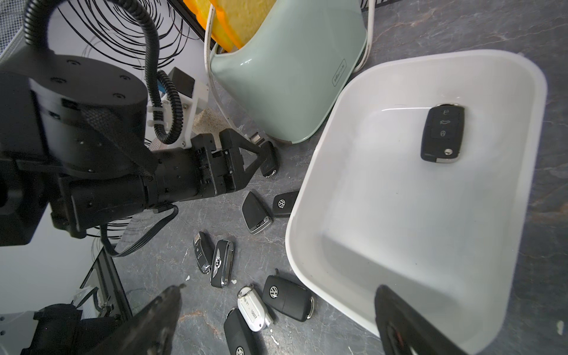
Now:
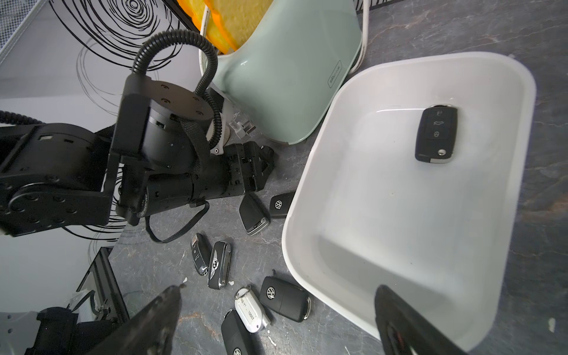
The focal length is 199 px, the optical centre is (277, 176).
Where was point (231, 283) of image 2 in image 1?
[233, 282]
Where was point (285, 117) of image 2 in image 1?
[288, 115]
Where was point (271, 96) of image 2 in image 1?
[275, 95]
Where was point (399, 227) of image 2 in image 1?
[404, 227]
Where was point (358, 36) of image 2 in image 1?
[362, 35]
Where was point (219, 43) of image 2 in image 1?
[223, 41]
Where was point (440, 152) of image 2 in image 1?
[447, 151]
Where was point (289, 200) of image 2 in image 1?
[293, 199]
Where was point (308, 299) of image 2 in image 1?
[311, 298]
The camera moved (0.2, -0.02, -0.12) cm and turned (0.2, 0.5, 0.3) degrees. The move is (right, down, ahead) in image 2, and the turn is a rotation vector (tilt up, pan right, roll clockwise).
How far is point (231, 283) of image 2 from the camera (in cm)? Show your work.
Match in image 1: (233, 282)
Lens distortion: small, but non-square pixels can throw off triangulation
Depth ≈ 31.0 cm
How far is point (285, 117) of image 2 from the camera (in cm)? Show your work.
Match in image 1: (288, 115)
Lens distortion: small
Without the rotation = (288, 115) rotated by (-0.2, -0.5, -0.3) degrees = (286, 116)
Disparity in x = 286 − 285 = 1 px, too small to triangulate
Depth ≈ 29.3 cm
